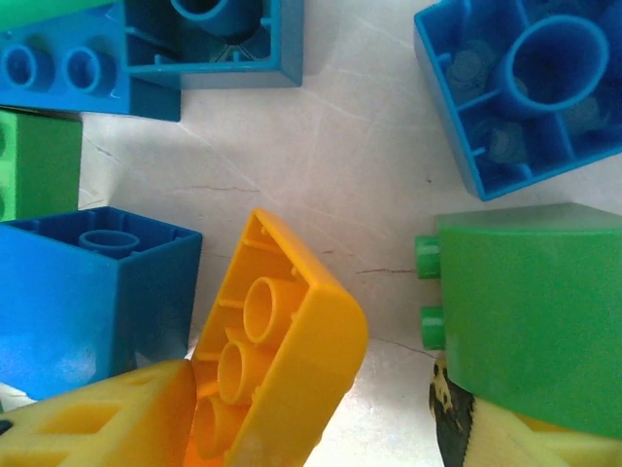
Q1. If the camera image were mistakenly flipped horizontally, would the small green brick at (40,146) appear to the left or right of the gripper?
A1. Right.

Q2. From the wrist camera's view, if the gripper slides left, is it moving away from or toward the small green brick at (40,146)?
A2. Toward.

